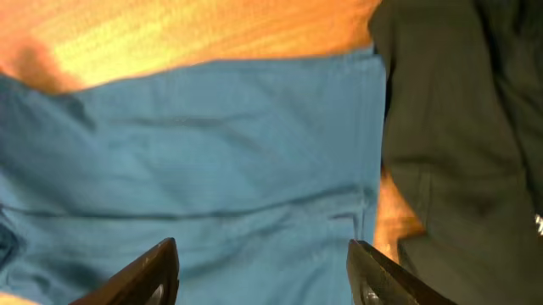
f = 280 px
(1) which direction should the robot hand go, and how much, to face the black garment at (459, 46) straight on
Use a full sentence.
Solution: Relative to where the gripper currently aims, the black garment at (459, 46) lies 15.0 cm right and 5.8 cm up.
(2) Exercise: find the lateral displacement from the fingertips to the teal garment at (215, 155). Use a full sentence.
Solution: The lateral shift required before the jaws line up with the teal garment at (215, 155) is 6.1 cm left.
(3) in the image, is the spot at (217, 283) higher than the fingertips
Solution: No.
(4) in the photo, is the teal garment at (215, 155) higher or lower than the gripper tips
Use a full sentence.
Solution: In the photo, the teal garment at (215, 155) appears higher than the gripper tips.
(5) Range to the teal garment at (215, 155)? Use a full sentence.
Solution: The camera sees the teal garment at (215, 155) at a depth of 31.1 cm.
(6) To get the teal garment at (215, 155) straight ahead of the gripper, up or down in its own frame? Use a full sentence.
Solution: For pointing at the teal garment at (215, 155), the required vertical shift in the gripper's own frame is down.
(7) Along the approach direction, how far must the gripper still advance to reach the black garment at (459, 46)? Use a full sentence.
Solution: In the gripper's forward direction, the gap from the tips to the black garment at (459, 46) measures 16.0 cm.
